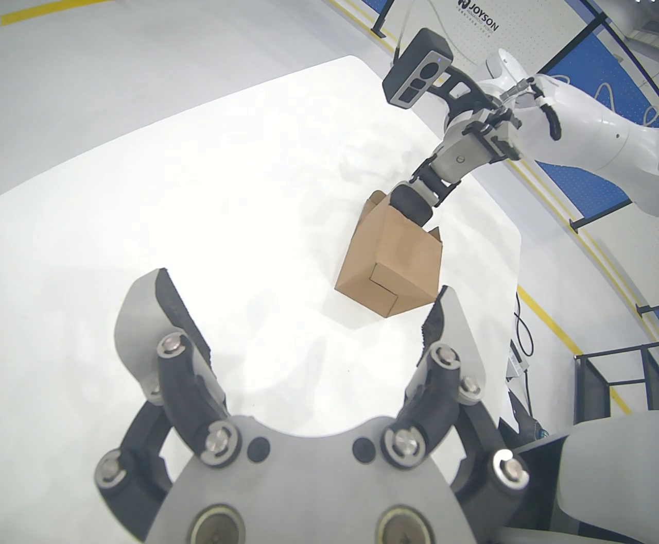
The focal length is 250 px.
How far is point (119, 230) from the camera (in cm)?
21.6
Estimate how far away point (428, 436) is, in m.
0.061
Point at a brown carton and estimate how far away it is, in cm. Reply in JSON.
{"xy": [389, 271], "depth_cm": 24.0}
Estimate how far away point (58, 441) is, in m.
0.148
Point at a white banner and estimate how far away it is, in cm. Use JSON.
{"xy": [532, 29], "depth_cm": 168.9}
